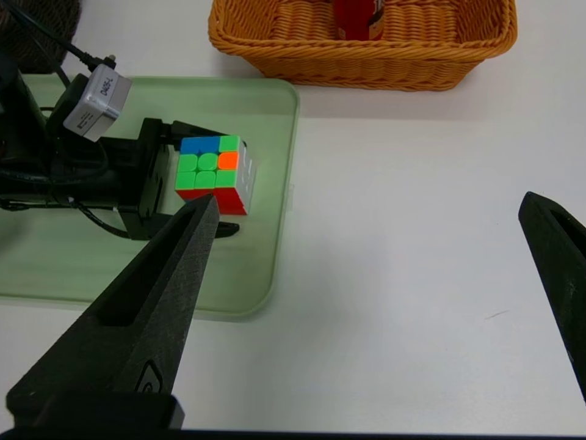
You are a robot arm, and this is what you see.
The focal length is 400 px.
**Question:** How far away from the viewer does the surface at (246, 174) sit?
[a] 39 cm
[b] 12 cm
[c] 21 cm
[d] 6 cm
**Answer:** a

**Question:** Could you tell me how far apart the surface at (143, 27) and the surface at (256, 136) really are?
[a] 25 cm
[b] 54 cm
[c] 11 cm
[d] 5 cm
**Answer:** a

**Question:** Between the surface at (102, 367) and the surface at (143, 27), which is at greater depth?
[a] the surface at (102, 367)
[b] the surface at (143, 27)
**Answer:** b

